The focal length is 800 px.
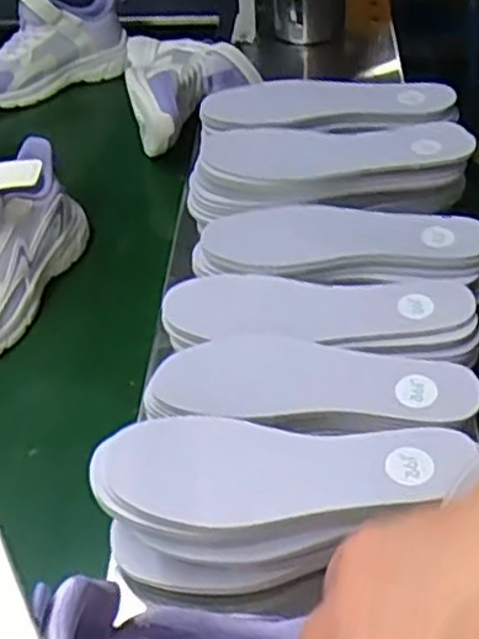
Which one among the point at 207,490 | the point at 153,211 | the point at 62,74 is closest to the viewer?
the point at 207,490

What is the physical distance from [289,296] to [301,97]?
0.269 m

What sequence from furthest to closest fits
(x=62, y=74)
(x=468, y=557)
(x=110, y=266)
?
(x=62, y=74) > (x=110, y=266) > (x=468, y=557)

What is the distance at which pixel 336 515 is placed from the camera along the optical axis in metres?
0.443

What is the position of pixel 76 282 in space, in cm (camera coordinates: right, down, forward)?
(-15.6, -3.6, 77.0)

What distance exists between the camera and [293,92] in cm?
79.7

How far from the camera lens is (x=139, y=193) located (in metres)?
0.881

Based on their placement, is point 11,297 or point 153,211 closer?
point 11,297

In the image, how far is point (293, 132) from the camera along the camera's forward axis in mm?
754

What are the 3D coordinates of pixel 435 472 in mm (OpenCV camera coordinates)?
(109, 85, 450)

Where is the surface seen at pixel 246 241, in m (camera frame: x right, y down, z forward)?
(0.006, -0.064, 0.657)

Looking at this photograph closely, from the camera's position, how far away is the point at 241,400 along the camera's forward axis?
538 mm

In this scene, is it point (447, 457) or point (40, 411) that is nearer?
point (447, 457)

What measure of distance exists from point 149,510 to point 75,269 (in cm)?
38.1

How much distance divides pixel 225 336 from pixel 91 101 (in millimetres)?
612

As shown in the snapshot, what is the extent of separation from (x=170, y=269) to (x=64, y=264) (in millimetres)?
105

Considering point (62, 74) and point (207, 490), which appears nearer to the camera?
point (207, 490)

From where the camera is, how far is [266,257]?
0.647 meters

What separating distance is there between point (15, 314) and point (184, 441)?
272 millimetres

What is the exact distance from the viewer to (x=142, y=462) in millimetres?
464

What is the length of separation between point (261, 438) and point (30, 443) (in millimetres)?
219

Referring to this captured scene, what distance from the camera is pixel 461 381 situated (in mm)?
515

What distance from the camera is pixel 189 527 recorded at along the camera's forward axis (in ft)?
1.444
